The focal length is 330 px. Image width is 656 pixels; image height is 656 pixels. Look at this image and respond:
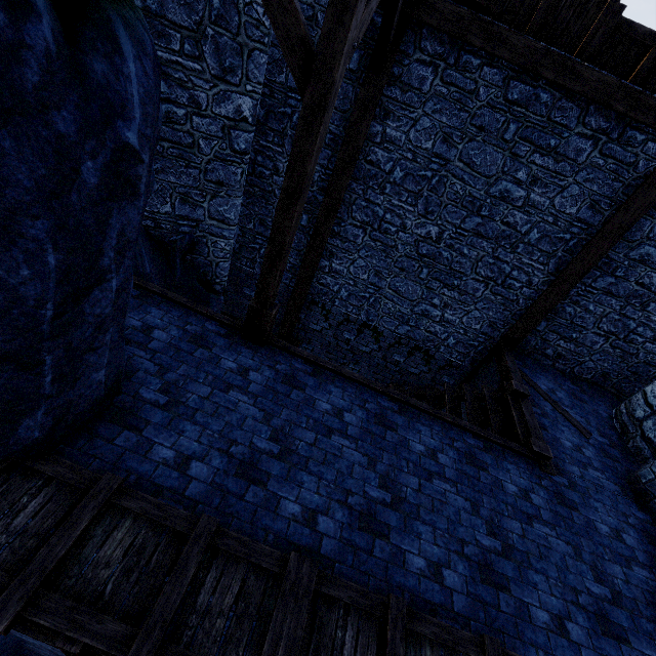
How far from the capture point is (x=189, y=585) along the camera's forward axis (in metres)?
2.81

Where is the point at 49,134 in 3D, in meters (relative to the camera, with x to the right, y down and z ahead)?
(-2.08, -1.44, 2.45)

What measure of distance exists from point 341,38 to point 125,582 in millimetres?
4994

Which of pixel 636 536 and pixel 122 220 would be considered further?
pixel 636 536

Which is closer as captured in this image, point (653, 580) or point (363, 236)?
point (653, 580)

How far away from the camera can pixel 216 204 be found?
6.24 metres

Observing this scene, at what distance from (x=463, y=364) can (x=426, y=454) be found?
457 centimetres

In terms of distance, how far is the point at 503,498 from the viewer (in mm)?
4625

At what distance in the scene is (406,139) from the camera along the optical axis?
20.4 feet

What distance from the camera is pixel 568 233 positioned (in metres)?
6.44

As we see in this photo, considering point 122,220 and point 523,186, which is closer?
point 122,220

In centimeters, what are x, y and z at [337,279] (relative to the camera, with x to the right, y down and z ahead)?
(24, -121, 816)

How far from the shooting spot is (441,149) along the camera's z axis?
616 centimetres

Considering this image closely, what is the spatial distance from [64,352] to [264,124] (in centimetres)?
575

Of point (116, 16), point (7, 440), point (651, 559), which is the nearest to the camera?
point (116, 16)

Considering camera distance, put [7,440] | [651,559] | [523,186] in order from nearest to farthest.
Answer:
[7,440] < [651,559] < [523,186]

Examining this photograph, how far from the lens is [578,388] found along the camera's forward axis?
7.73 meters

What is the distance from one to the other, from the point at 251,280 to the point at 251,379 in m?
4.64

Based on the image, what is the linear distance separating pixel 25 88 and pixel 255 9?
3778 millimetres

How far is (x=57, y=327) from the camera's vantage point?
2.88 metres

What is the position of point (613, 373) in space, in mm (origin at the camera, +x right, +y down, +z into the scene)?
(6833, 1092, 7852)

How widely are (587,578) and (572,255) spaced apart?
18.1ft

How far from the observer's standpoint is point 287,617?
9.23 ft
